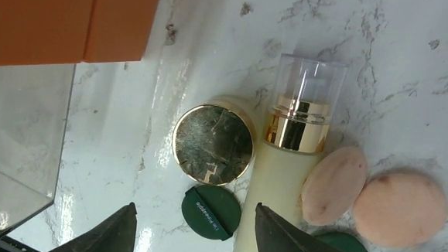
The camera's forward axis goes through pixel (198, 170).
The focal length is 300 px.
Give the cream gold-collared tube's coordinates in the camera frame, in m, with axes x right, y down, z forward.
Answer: (0.067, -0.052, 0.187)
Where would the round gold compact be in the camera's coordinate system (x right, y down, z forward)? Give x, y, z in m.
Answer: (0.010, -0.022, 0.195)
